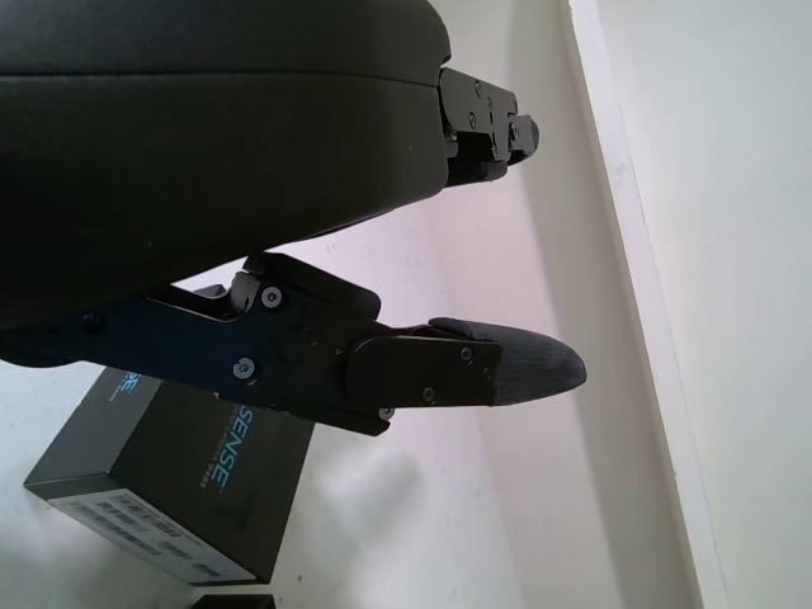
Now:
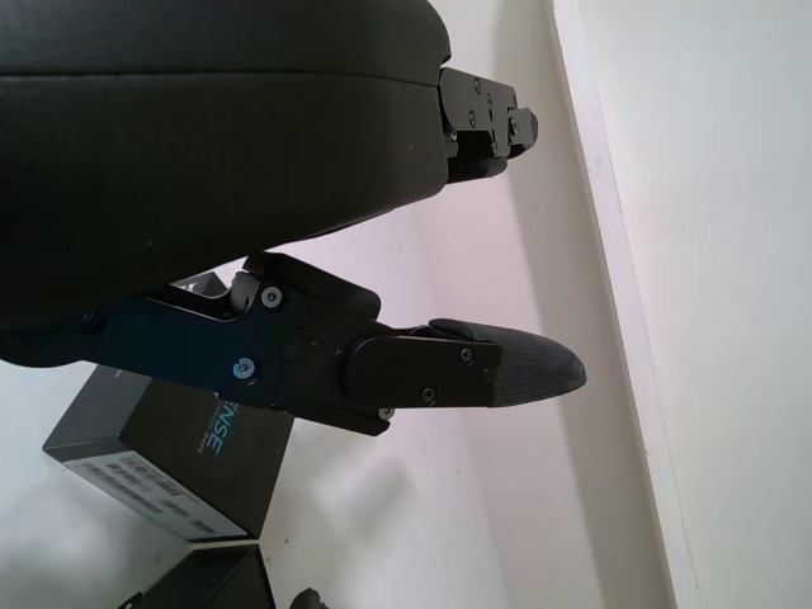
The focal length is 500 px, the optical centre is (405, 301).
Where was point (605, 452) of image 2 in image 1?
[630, 474]
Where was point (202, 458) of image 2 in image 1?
[206, 492]
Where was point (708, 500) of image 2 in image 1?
[741, 526]
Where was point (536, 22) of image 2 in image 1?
[551, 28]
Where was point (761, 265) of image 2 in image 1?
[793, 276]
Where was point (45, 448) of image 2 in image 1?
[26, 484]
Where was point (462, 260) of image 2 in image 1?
[476, 274]
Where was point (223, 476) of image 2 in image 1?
[229, 513]
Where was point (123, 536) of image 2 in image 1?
[116, 582]
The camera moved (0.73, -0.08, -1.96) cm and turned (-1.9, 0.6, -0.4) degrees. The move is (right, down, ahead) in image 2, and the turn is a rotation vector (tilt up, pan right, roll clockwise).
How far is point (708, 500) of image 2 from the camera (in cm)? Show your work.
Match in image 1: (741, 526)
Lens distortion: small
With the camera's turn undone = (741, 526) rotated by (1.9, -0.6, 0.4) degrees = (727, 507)
Disparity in x = 727 - 708 = 19 px
Pixels from centre = 727 - 405 = 322 px
Depth = (focal length * move right - pixels from centre * move ahead) / disparity = (500 * 0.73 - 322 * (-1.96)) / 19 = (365 - (-631.12)) / 19 = 996.12 / 19 = 52.4 cm
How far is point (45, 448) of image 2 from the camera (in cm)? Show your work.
Match in image 1: (26, 484)
Lens distortion: small
With the camera's turn undone = (26, 484) rotated by (1.9, -0.6, 0.4) degrees = (21, 464)
Disparity in x = 21 - 45 = -24 px
Pixels from centre = 21 - 405 = -384 px
Depth = (focal length * move right - pixels from centre * move ahead) / disparity = (500 * 0.73 - (-384) * (-1.96)) / (-24) = (365 - 752.64) / (-24) = -387.64 / (-24) = 16.2 cm
